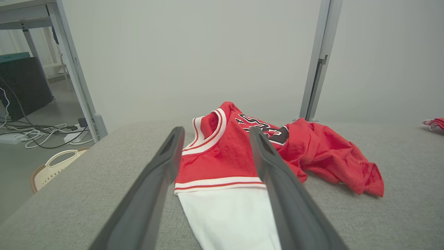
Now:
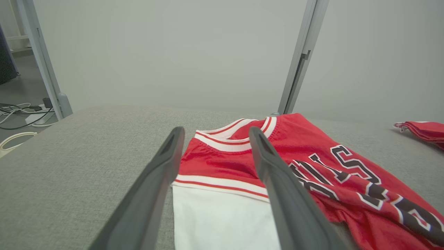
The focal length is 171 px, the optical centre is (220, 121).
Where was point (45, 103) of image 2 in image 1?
[80, 123]
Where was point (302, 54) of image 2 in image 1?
[319, 59]
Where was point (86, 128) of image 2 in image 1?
[129, 144]
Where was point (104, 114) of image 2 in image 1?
[142, 130]
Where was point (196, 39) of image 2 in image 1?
[216, 55]
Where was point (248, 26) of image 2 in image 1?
[263, 38]
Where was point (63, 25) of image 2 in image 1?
[97, 53]
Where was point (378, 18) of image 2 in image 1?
[394, 17]
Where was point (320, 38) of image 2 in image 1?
[336, 42]
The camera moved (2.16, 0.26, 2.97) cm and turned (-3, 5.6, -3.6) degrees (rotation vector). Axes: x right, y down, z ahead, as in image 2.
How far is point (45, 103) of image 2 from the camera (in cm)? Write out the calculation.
In image 1: (80, 123)
Lens distortion: too large to triangulate
Depth ≈ 102.3 cm
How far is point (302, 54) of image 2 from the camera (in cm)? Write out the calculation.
In image 1: (319, 59)
Lens distortion: small
Without the rotation = (319, 59) rotated by (3, -5.6, 3.6) degrees = (303, 58)
Disparity in y = 58 − 54 = 4 px, too small to triangulate
Depth ≈ 63.2 cm
